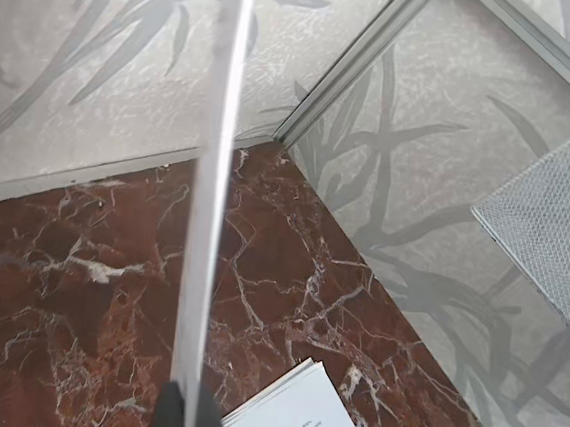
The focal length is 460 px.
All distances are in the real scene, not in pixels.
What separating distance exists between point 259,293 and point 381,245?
0.303m

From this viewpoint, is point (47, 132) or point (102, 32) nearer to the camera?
point (102, 32)

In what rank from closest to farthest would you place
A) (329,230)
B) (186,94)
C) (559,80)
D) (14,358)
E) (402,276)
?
(14,358)
(186,94)
(559,80)
(329,230)
(402,276)

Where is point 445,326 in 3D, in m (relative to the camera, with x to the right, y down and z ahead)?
(0.232, 0.153, 0.810)

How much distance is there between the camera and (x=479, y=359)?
2.608ft

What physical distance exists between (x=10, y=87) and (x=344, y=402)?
1.604 feet

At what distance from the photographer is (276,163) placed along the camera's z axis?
779 mm

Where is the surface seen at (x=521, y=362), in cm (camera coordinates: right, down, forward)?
(31.4, 18.5, 76.6)

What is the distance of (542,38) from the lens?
62.7cm

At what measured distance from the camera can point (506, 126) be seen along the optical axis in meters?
0.702

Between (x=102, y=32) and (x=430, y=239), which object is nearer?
(x=102, y=32)

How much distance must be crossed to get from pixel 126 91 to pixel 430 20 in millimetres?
472

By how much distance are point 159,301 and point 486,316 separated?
503 millimetres

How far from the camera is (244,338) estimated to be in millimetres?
548

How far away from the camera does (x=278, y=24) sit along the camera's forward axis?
57.1cm

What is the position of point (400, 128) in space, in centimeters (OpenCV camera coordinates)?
(17.3, -12.9, 77.4)

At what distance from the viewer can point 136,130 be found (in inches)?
21.76

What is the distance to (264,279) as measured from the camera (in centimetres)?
61.9

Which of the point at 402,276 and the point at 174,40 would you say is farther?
the point at 402,276

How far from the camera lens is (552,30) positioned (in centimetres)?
61.8

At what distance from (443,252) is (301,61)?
0.346m

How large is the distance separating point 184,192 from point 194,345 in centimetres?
52.0

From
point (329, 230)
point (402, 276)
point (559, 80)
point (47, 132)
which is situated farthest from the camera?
point (402, 276)
